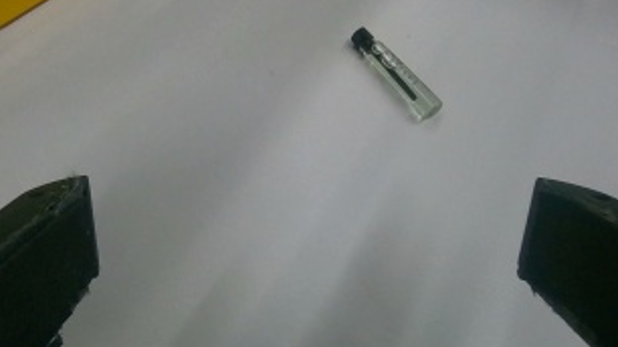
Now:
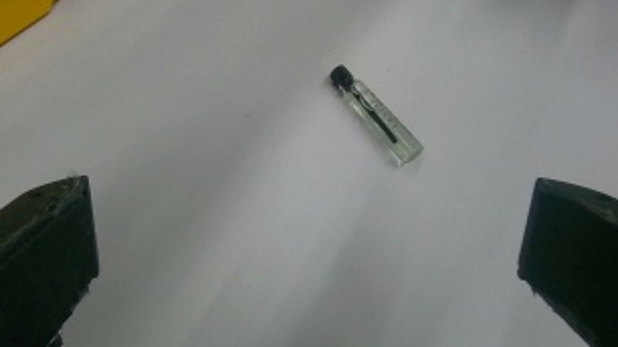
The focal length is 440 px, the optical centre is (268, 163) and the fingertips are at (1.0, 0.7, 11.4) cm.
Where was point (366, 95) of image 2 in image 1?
[387, 55]
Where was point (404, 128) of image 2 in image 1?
[424, 85]
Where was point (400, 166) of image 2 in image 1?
[420, 122]
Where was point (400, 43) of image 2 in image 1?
[419, 10]
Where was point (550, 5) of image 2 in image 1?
out of view
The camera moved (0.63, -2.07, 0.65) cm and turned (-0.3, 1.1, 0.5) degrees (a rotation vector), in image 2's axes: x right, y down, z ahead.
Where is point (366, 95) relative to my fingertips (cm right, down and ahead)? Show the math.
Same point in image 1: (387, 55)
Lens distortion: small
With the camera's turn undone = (387, 55) rotated by (0.3, -1.1, -0.5) degrees = (377, 52)
Parallax in y = 52 - 95 = -43 px
Pixels from centre = 52 - 163 = -111 px
Depth = (focal length * move down - pixels from centre * move ahead) / parallax = (440 * (-2.07) - (-111) * 0.65) / (-43) = (-910.8 - (-72.15)) / (-43) = -838.65 / (-43) = 19.5 cm
Right of the camera = (x - centre x) * depth / focal length = (366 - 268) * 19.5 / 440 = 4.3 cm
Down from the camera = (y - centre y) * depth / focal length = (95 - 163) * 19.5 / 440 = -3.0 cm
Offset = (right, down, depth) - fingertips = (4.3, -3.0, 19.5) - (1.0, 0.7, 11.4) = (3.3, -3.7, 8.1) cm
If I closed now, would that point be between the fingertips? no
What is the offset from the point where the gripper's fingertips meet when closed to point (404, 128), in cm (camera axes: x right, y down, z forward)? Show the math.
Same point in image 1: (424, 85)
Lens distortion: small
With the camera's turn undone = (424, 85) rotated by (0.3, -1.1, -0.5) degrees = (414, 82)
Parallax in y = 82 - 128 = -46 px
Pixels from centre = 82 - 163 = -81 px
Depth = (focal length * move down - pixels from centre * move ahead) / parallax = (440 * (-2.07) - (-81) * 0.65) / (-46) = (-910.8 - (-52.65)) / (-46) = -858.15 / (-46) = 18.7 cm
Right of the camera = (x - centre x) * depth / focal length = (404 - 268) * 18.7 / 440 = 5.8 cm
Down from the camera = (y - centre y) * depth / focal length = (128 - 163) * 18.7 / 440 = -1.5 cm
Offset = (right, down, depth) - fingertips = (5.8, -1.5, 18.7) - (1.0, 0.7, 11.4) = (4.8, -2.2, 7.3) cm
If I closed now, would that point be between the fingertips? no
